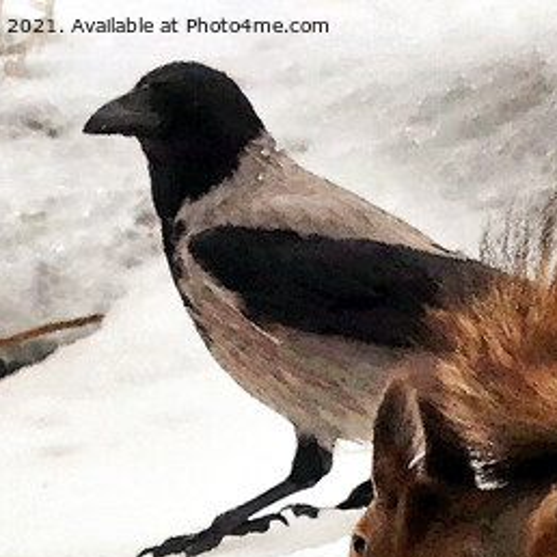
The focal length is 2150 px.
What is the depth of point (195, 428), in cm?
137.0
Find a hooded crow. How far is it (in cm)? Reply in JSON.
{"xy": [279, 275], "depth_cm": 137.7}
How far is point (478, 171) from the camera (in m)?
1.429
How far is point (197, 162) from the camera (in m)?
1.395
